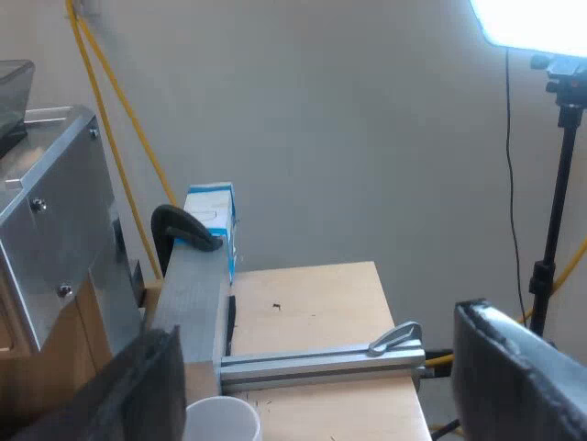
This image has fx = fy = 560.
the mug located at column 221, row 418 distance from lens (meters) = 0.526
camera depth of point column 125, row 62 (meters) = 1.191
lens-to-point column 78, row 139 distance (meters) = 0.506
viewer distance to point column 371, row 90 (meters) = 1.263
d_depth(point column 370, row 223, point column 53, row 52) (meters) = 0.243
